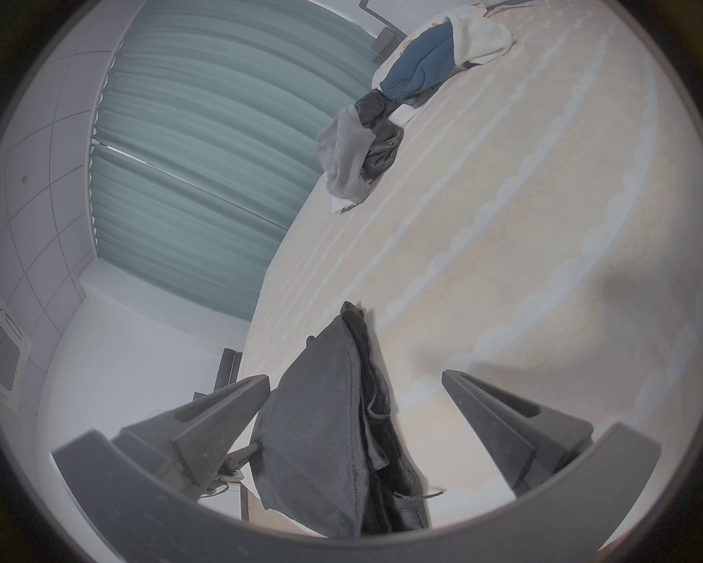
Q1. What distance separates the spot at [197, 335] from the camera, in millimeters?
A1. About 1931 millimeters

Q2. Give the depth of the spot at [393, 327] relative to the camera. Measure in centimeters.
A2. About 16.4 centimeters

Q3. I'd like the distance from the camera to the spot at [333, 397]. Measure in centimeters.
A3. About 17.6 centimeters

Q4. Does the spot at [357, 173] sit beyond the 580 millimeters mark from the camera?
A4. No

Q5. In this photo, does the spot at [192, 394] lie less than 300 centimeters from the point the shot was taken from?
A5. Yes

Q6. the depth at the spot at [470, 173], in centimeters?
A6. About 14.7 centimeters

